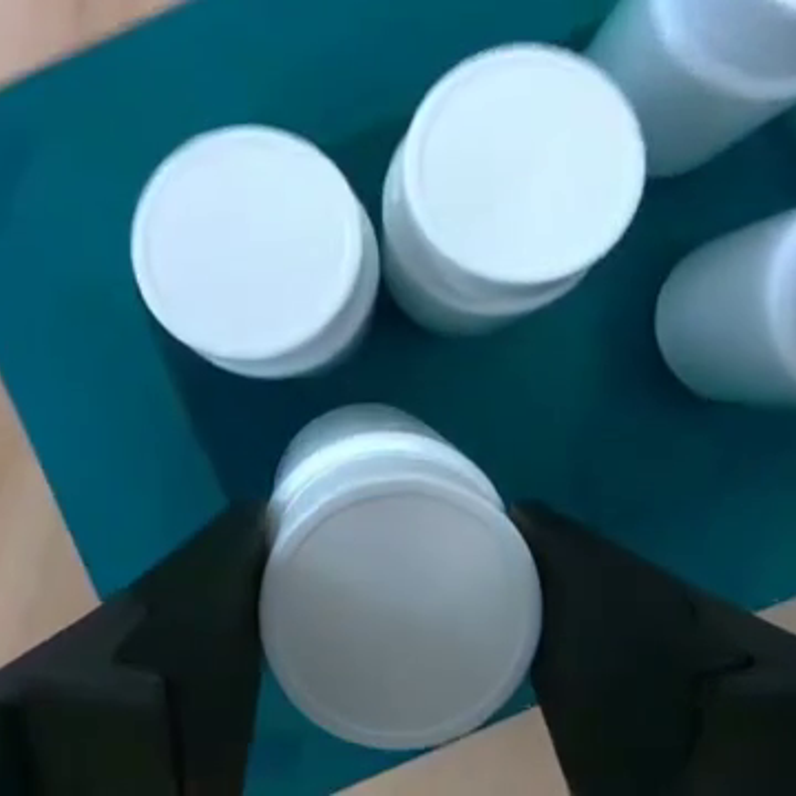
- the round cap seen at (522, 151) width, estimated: 35 mm
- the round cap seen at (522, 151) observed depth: 105 mm
